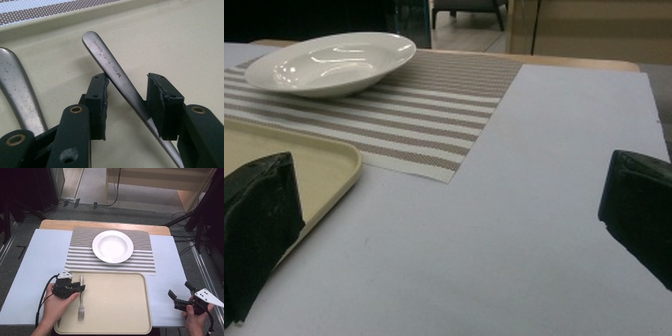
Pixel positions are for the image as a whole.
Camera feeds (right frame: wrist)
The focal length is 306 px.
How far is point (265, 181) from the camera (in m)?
0.072
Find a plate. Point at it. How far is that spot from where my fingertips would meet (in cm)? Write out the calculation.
Where the fingertips would meet: pixel (452, 185), depth ≈ 11.2 cm
Plate: pixel (331, 63), depth ≈ 44.4 cm
Forward = object depth − fingertip depth = 44.4 − 11.2 = 33.2 cm
Right of the fingertips ≈ -15.1 cm
Down from the fingertips ≈ -15.9 cm
Distance = √(forward² + right² + down²) = √(33.2² + (-15.1)² + (-15.9)²) = 39.8 cm
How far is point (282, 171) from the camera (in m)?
0.080
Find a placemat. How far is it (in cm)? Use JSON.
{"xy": [433, 114], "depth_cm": 32.1}
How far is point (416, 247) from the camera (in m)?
0.187
